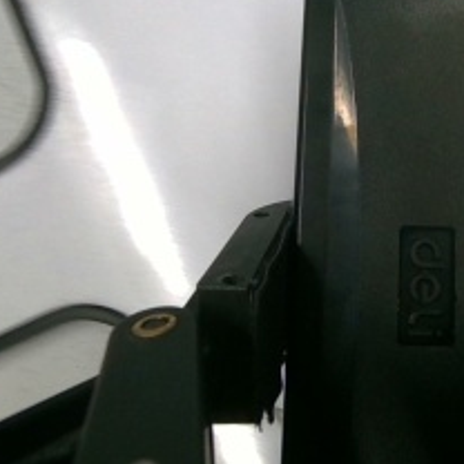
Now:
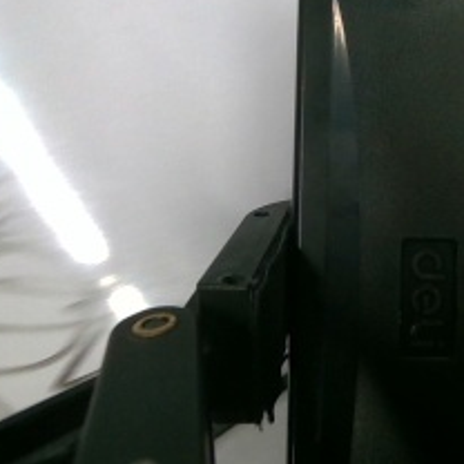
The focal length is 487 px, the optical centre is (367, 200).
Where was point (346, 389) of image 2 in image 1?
moved
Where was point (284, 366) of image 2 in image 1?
on the gripper
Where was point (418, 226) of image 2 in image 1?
moved
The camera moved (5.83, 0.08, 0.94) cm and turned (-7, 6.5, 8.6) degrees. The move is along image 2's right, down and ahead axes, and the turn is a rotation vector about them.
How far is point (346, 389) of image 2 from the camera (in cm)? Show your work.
In image 1: it moved, so can't triangulate
Estimated depth ≈ 7.5 cm
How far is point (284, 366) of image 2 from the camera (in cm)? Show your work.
In image 1: it moves with the camera, so can't triangulate
Estimated depth ≈ 8.0 cm
